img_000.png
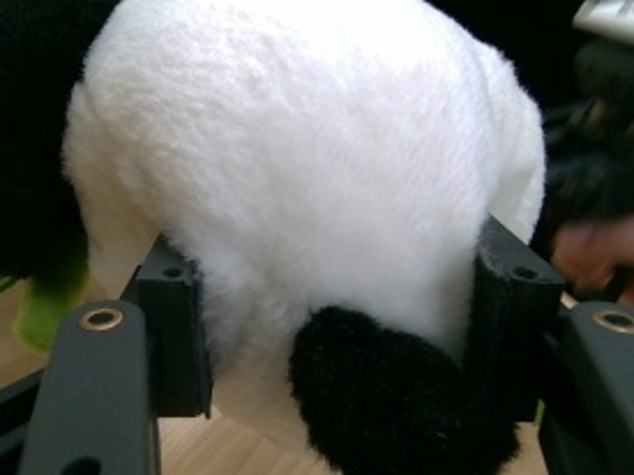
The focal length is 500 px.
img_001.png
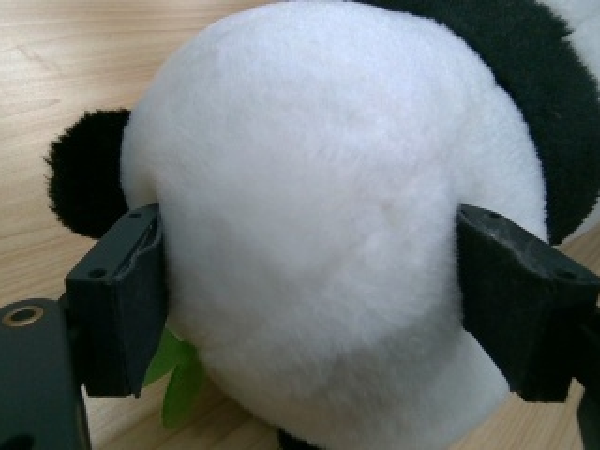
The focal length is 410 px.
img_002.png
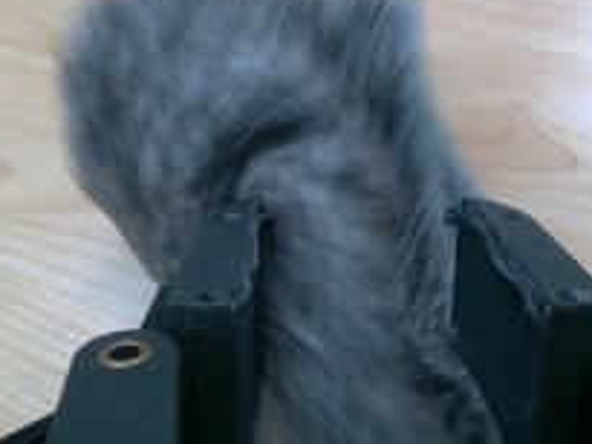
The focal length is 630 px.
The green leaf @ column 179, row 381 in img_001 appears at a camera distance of 0.123 m.
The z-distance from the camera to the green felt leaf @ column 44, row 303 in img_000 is 0.146 m.
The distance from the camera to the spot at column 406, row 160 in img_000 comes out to 0.081 m.
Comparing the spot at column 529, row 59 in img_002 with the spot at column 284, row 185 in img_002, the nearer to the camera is the spot at column 284, row 185 in img_002.
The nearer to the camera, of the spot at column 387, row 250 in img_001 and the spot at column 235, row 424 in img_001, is the spot at column 387, row 250 in img_001.
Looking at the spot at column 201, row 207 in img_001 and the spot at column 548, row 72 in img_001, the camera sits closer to the spot at column 201, row 207 in img_001.
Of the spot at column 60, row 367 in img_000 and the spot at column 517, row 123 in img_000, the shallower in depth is the spot at column 60, row 367 in img_000.
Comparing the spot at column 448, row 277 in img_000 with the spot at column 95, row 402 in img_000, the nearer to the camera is the spot at column 95, row 402 in img_000.
